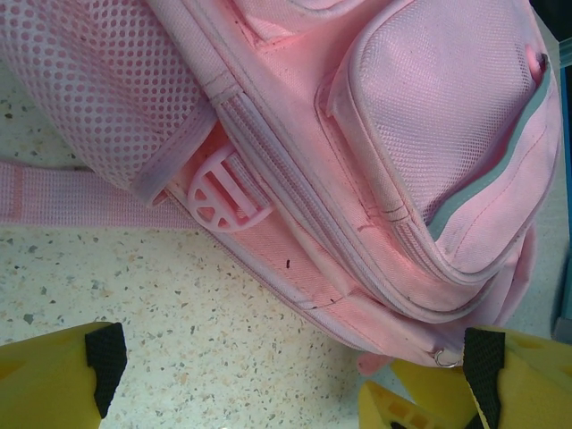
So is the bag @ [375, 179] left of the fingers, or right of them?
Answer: right
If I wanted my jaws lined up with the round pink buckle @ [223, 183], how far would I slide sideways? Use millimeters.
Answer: 26 millimeters left
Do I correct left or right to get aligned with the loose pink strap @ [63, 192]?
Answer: left
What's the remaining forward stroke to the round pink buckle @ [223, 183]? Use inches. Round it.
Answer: 2 inches
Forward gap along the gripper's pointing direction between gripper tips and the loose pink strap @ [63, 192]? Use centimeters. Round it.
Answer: 7 centimeters
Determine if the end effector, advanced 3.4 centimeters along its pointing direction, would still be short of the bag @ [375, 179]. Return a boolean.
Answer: true
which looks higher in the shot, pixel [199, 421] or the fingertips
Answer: the fingertips
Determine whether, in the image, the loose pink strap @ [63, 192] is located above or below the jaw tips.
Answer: above
